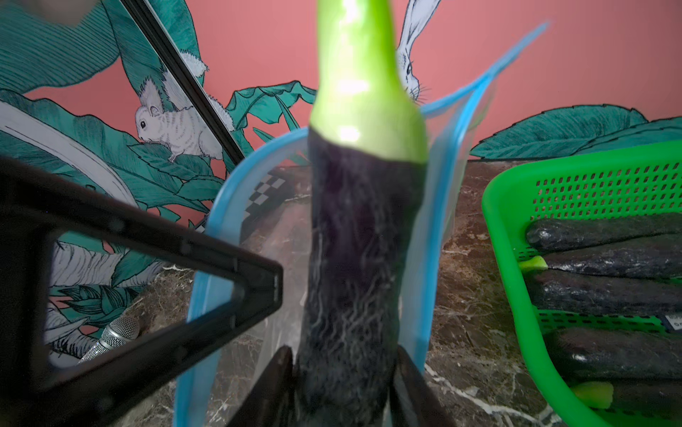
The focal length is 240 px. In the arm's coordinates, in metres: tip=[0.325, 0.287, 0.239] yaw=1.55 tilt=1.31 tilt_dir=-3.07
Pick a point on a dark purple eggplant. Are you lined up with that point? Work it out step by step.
Dark purple eggplant: pixel (588, 353)
Where the gripper would land if lowered vertically: (339, 356)
Gap right in the picture ≈ 0.169 m
Gap up in the picture ≈ 0.047 m
Picture right, in the arm's axes = (cos(yaw), sin(yaw)) = (cos(1.55), sin(1.55)) = (0.021, 1.000)
Picture up, in the arm's axes = (-sin(yaw), cos(yaw)) = (-1.000, 0.021)
Move = gap right × picture right + gap up × picture up = 0.169 × (0.021, 1.000) + 0.047 × (-1.000, 0.021) = (-0.043, 0.170) m
Goal = tip + move = (0.325, 0.287) + (-0.043, 0.170) = (0.282, 0.457) m
Length of the move = √((-0.043)² + 0.170²) = 0.175 m
Lined up (within 0.02 m)? 0.175 ≥ 0.02, so no
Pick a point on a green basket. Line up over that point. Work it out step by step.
Green basket: pixel (541, 190)
Where the gripper would land if lowered vertically: (339, 356)
Gap right in the picture ≈ 0.211 m
Gap up in the picture ≈ 0.204 m
Picture right, in the arm's axes = (cos(yaw), sin(yaw)) = (cos(1.55), sin(1.55)) = (0.021, 1.000)
Picture up, in the arm's axes = (-sin(yaw), cos(yaw)) = (-1.000, 0.021)
Move = gap right × picture right + gap up × picture up = 0.211 × (0.021, 1.000) + 0.204 × (-1.000, 0.021) = (-0.200, 0.215) m
Goal = tip + move = (0.325, 0.287) + (-0.200, 0.215) = (0.125, 0.502) m
Length of the move = √((-0.200)² + 0.215²) = 0.294 m
Lined up to begin with (within 0.02 m)? 0.294 ≥ 0.02, so no
